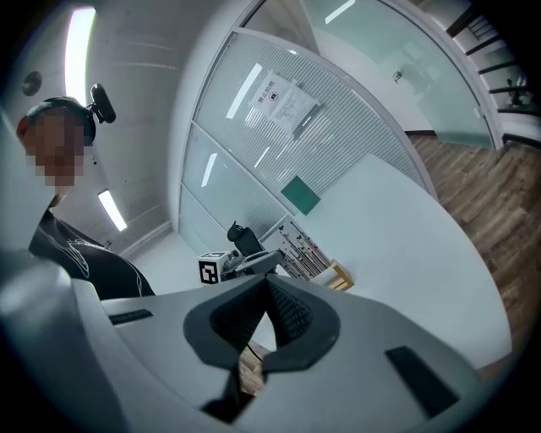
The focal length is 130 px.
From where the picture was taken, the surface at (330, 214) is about 0.578 metres away.
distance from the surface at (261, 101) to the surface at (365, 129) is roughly 0.805 metres
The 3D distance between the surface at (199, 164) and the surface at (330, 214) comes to 1.682 metres.
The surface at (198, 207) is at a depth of 2.046 metres.
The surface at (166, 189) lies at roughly 2.308 metres from the camera.
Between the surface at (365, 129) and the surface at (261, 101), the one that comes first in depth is the surface at (365, 129).
